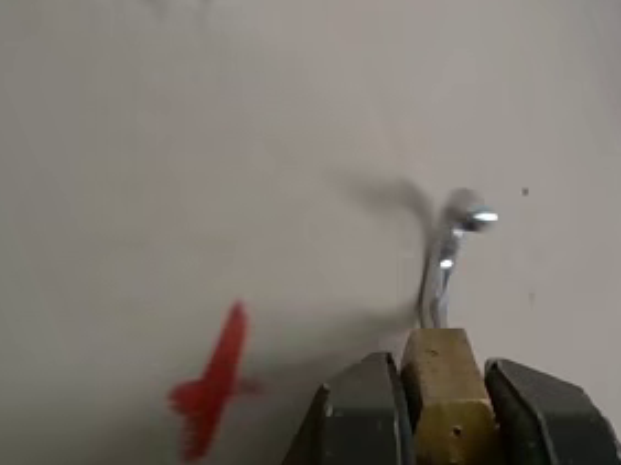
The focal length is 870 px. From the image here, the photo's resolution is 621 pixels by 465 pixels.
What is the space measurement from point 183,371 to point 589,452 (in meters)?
0.04

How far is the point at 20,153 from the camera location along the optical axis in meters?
0.07

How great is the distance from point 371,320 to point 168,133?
0.122 feet

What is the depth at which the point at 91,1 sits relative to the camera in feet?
0.24

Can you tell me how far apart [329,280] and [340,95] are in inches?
0.85

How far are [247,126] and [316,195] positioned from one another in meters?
0.01

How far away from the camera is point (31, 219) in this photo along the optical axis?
7.1 cm

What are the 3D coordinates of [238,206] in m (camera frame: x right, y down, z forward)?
(-0.007, -0.002, 0.089)

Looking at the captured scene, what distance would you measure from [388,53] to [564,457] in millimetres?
57

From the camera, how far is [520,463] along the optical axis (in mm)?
81

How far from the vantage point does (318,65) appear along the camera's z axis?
0.10 meters

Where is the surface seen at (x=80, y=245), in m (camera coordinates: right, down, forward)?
(-0.019, 0.001, 0.074)

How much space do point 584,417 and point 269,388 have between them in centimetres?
3.2

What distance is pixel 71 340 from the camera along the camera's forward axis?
0.07 m

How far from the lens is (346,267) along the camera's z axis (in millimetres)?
102

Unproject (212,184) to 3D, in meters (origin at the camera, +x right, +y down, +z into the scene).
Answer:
(-0.009, -0.004, 0.087)

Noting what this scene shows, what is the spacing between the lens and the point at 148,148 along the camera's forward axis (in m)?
0.08

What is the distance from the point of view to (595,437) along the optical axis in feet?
0.26
